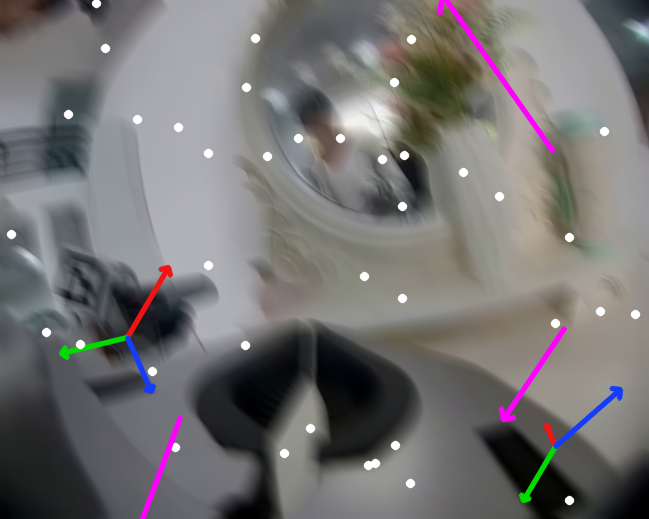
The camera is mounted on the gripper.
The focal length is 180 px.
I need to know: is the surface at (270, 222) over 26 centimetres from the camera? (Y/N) Y
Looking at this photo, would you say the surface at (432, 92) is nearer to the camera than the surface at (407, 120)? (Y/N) Y
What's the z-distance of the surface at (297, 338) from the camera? 10 centimetres
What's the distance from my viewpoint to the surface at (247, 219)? 42 centimetres
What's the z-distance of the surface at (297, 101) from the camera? 28 centimetres
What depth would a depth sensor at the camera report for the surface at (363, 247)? 31 centimetres
